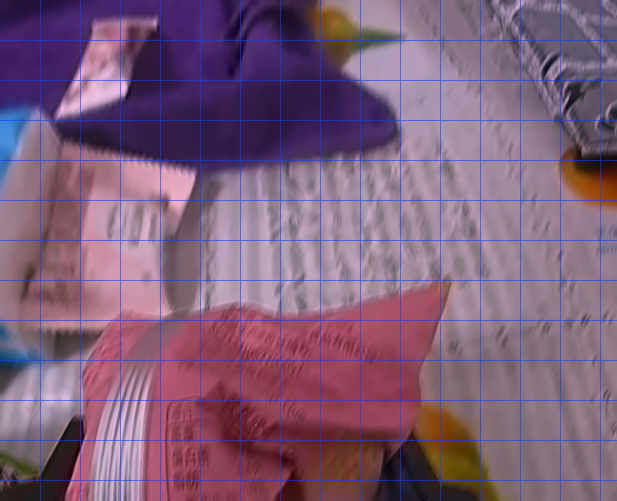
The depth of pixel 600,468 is 0.15 metres.
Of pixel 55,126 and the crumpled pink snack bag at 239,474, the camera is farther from pixel 55,126.
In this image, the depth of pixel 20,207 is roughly 0.18 metres.
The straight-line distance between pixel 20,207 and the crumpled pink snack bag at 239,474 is 0.14 metres.
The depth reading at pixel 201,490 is 0.08 metres.
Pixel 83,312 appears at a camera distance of 0.18 metres.
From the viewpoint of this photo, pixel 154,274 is 0.19 metres away.
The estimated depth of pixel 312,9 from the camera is 0.32 metres.
